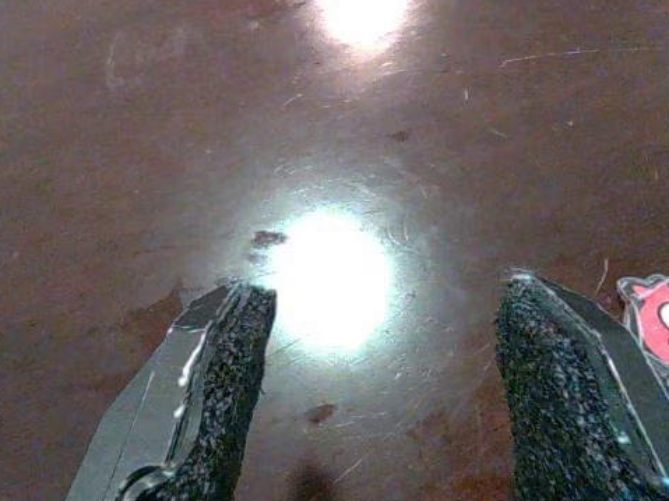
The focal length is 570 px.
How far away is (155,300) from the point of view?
174 mm

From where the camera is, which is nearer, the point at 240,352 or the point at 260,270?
the point at 240,352

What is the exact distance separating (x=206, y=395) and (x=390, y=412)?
0.084 metres

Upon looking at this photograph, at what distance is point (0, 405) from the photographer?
0.523 feet

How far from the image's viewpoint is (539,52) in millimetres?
211

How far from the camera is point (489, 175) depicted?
0.186 metres

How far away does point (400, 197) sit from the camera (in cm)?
18.4

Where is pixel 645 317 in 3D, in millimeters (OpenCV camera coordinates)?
(84, 18, 155)

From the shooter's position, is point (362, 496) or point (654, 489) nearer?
point (654, 489)

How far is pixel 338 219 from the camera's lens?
0.600 ft

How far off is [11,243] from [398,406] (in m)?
0.140

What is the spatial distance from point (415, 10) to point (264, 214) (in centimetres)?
11.4

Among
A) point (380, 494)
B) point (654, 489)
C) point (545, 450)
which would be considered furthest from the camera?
point (380, 494)

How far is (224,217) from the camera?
189 mm

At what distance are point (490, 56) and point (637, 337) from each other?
0.115 metres

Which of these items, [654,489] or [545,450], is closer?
[654,489]

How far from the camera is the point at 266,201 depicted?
0.190 m

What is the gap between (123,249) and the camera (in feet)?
0.607

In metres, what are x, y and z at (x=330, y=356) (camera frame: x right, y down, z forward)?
(-0.001, 0.030, 0.160)

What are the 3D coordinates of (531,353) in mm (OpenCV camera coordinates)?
(31, 16, 91)

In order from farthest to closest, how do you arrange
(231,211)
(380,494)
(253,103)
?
1. (253,103)
2. (231,211)
3. (380,494)

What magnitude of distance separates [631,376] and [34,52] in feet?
0.906

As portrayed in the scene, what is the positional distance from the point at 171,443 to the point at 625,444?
0.173 feet
